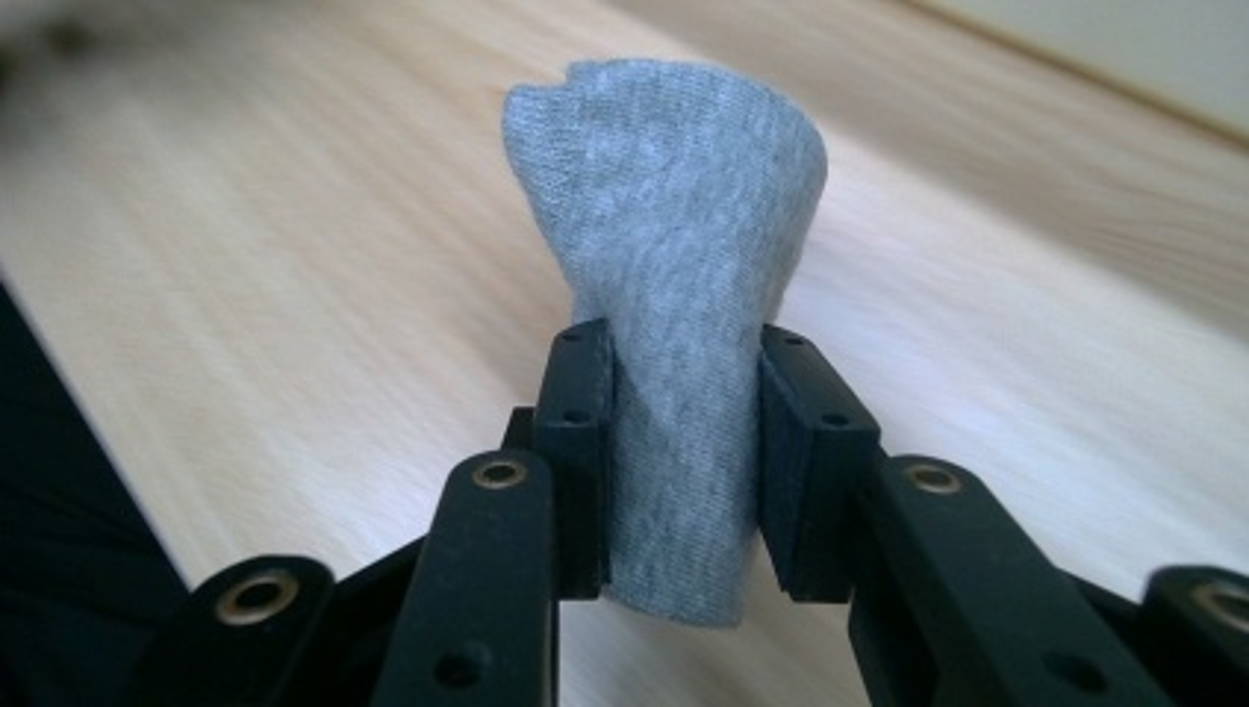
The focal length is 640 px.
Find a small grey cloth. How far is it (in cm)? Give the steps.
Location: (670, 163)
Endpoints: (644, 60), (753, 534)
Apparent size = √((753 − 644)² + (534 − 60)²) = 486 px
Real size ≈ 6.8 cm
Distance from the camera = focal length × real size / apparent size = 640 × 6.8 / 486 = 9.0 cm
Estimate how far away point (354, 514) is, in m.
0.143
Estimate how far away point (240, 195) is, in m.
0.189
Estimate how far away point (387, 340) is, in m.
0.160
